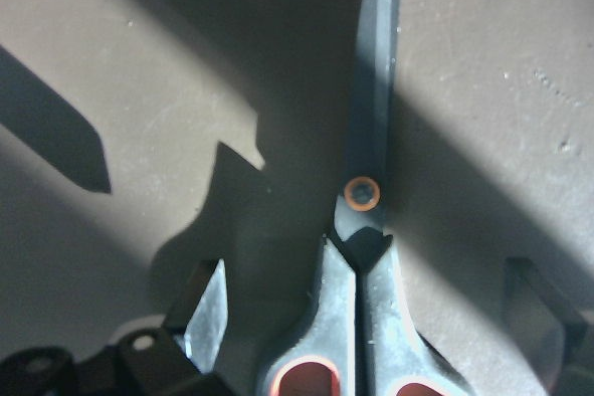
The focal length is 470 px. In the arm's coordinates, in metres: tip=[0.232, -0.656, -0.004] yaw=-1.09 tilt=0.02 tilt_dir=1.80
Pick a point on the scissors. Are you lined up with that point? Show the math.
Scissors: pixel (356, 345)
Going straight down, the gripper lands at: (363, 267)
Error right in the picture ≈ -0.003 m
Error up in the picture ≈ -0.019 m
Picture right, in the arm's axes = (cos(yaw), sin(yaw)) = (cos(-1.09), sin(-1.09)) = (0.462, -0.887)
Picture up, in the arm's axes = (-sin(yaw), cos(yaw)) = (0.887, 0.462)
Move = error right × picture right + error up × picture up = -0.003 × (0.462, -0.887) + (-0.019) × (0.887, 0.462) = (-0.018, -0.006) m
Target = tip + move = (0.232, -0.656) + (-0.018, -0.006) = (0.214, -0.662) m
Distance to move = √((-0.018)² + (-0.006)²) = 0.019 m
Lined up (within 0.02 m)? 0.019 < 0.02, so yes
